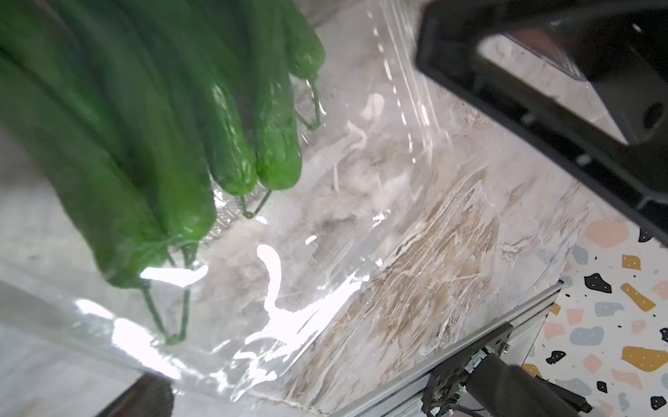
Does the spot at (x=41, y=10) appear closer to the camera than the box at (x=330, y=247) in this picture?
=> yes
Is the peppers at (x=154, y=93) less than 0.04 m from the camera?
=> no
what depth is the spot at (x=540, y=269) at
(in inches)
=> 20.4 in
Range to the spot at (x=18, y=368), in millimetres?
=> 139 mm
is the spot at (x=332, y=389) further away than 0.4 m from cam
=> no
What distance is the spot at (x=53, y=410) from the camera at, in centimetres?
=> 15.5 cm
